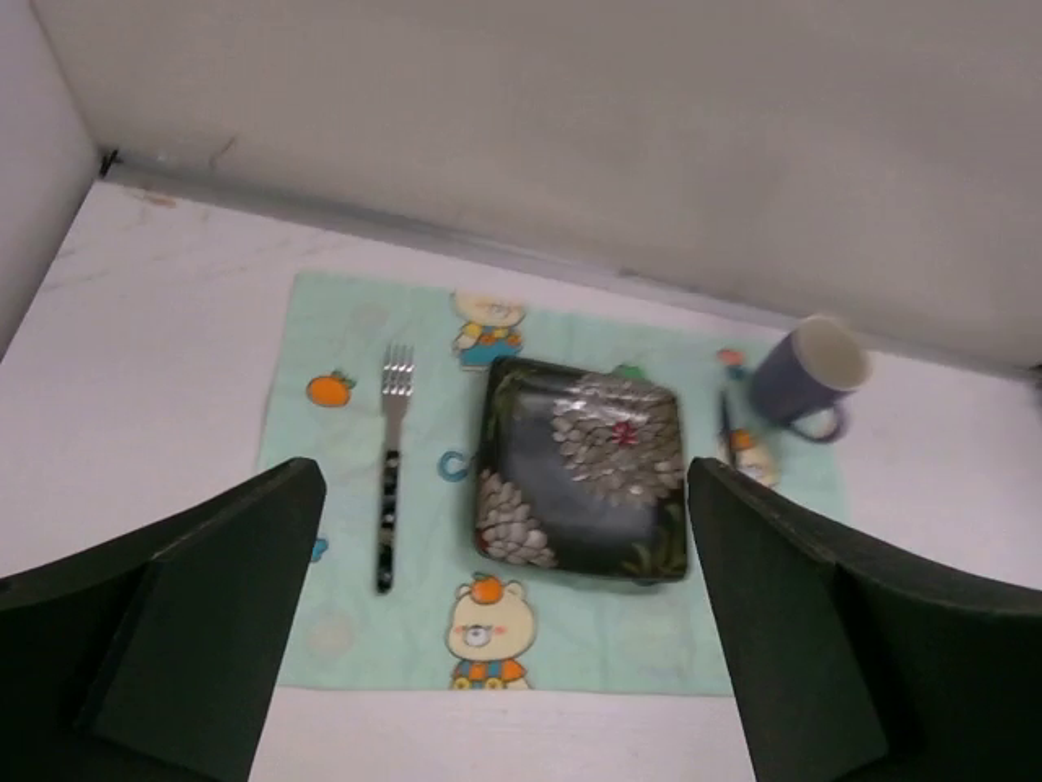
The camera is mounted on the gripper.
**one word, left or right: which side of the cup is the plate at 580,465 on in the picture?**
left

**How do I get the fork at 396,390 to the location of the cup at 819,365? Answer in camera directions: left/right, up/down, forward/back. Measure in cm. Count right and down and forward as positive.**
(40.3, -2.5, 5.2)

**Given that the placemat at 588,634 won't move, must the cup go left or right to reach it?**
left

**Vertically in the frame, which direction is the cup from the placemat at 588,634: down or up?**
up

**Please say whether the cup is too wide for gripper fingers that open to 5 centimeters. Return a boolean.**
true

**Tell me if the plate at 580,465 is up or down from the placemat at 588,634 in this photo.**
up

